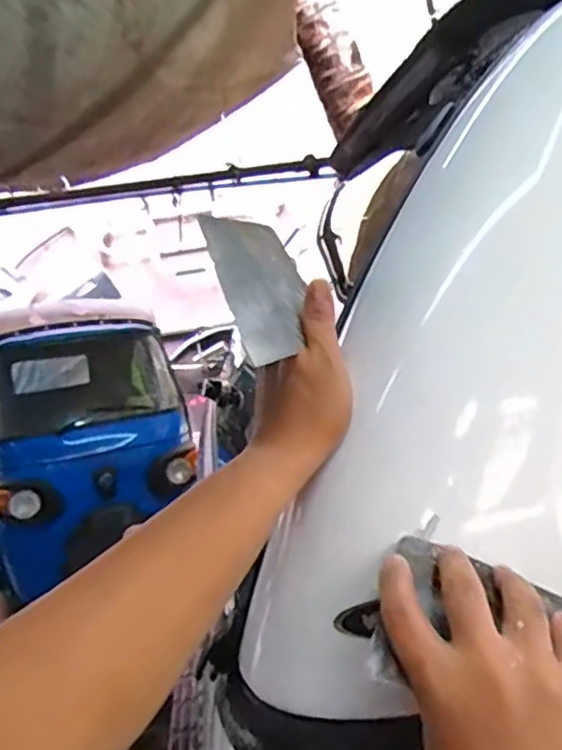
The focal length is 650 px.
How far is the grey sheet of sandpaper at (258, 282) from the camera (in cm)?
43.5
